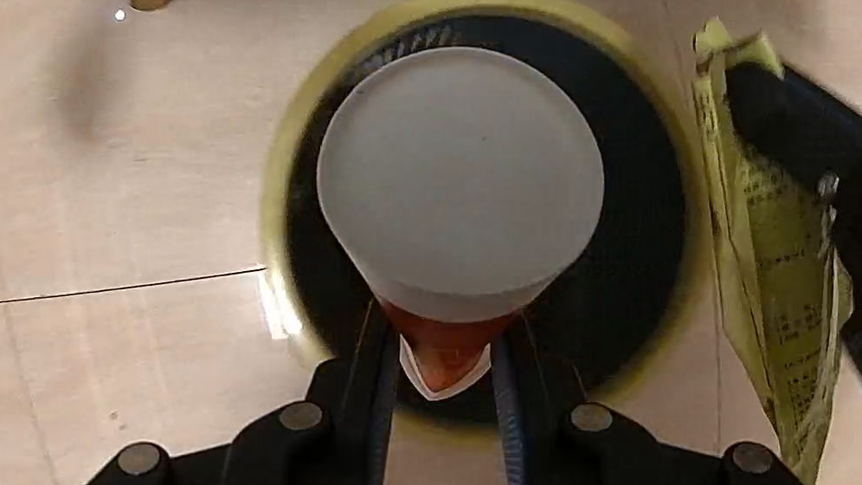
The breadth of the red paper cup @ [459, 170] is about 5 cm.
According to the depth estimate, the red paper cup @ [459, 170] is 9 cm from the camera.
